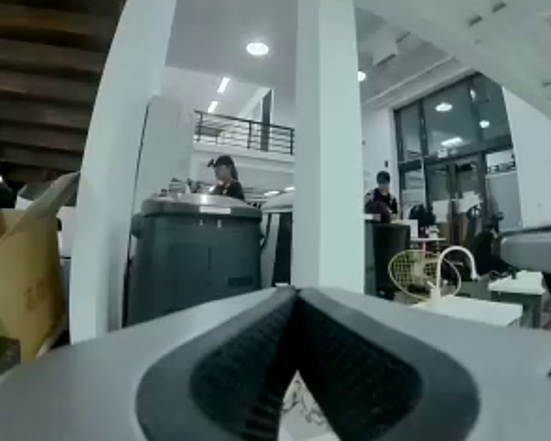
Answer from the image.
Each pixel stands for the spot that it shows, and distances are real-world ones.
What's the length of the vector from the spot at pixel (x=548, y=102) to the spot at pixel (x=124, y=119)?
I'd say 476.1 cm.
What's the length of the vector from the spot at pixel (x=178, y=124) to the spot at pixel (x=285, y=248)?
I'd say 137.9 cm.
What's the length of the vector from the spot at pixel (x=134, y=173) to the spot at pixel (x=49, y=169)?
I'd say 118.3 cm.
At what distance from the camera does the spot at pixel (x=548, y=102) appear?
Estimated at 262.5 cm.
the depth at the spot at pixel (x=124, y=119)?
Maybe 112.0 cm.
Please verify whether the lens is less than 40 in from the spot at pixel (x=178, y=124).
No.
